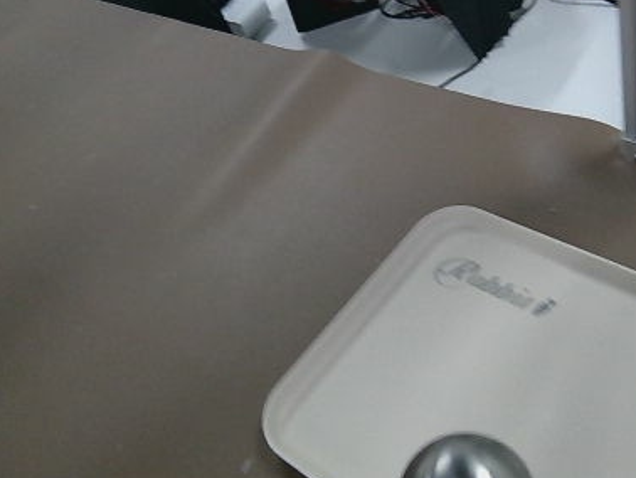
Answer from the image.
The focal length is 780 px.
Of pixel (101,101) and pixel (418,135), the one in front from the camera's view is pixel (418,135).
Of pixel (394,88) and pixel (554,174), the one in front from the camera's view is pixel (554,174).
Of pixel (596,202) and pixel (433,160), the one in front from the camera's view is pixel (596,202).
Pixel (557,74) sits 84.7 cm from the camera.
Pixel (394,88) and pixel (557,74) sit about 20.3 cm from each other.
